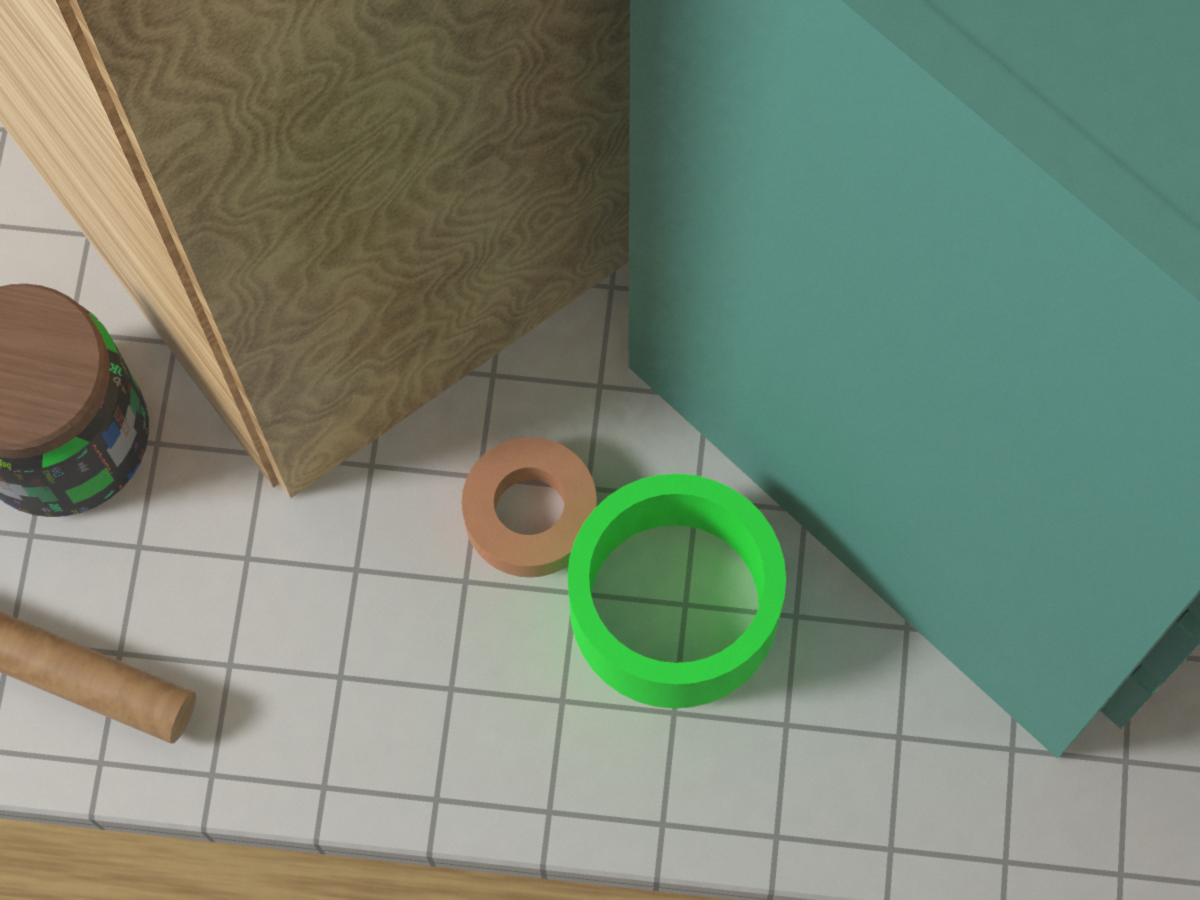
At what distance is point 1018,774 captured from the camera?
1083 mm

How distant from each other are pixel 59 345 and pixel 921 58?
1.599ft

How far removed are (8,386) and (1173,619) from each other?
0.497m

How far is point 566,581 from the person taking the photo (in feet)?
3.652

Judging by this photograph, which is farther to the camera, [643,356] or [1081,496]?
[643,356]

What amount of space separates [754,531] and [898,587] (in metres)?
0.069

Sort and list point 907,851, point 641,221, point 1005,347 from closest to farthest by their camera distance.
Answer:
point 1005,347 → point 641,221 → point 907,851

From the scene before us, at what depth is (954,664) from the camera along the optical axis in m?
1.099

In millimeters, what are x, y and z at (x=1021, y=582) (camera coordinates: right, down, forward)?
(163, 51, 948)

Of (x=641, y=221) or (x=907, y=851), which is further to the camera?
(x=907, y=851)

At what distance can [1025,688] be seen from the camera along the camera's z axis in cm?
104.4

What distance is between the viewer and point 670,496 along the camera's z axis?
3.539ft

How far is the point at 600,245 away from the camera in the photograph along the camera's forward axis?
1.120 m

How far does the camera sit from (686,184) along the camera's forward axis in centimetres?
90.4

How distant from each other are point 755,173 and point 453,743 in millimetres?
354

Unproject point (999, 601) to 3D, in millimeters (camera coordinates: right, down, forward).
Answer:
(160, 61, 985)

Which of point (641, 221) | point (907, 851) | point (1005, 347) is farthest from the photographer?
point (907, 851)

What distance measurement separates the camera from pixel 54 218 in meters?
1.173

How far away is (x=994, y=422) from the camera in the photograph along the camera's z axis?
0.846 m

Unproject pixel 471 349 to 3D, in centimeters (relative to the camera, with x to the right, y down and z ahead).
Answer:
(-5.9, -4.6, 112.1)

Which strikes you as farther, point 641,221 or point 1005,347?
point 641,221

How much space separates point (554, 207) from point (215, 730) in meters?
0.278

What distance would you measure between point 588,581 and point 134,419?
21.9 cm
